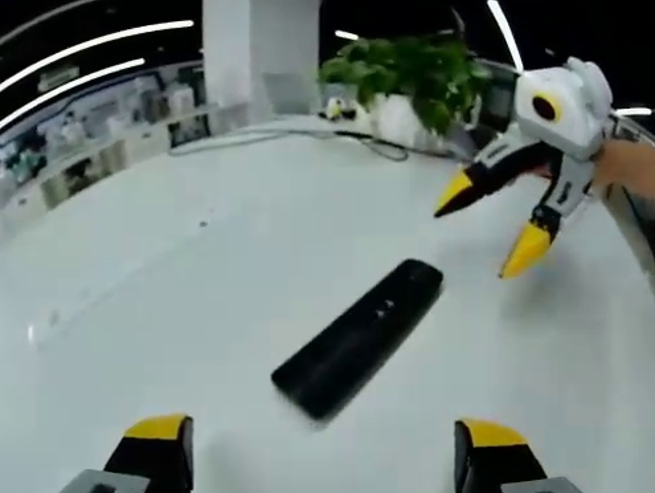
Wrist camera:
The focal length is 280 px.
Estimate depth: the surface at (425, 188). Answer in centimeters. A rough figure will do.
40 cm
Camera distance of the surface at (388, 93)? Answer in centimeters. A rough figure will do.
50 cm
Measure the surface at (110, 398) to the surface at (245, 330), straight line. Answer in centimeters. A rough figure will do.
11 cm
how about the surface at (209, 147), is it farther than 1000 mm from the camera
No
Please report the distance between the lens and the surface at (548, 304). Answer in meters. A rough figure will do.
0.20 m
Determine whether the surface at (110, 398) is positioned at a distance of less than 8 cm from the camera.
No
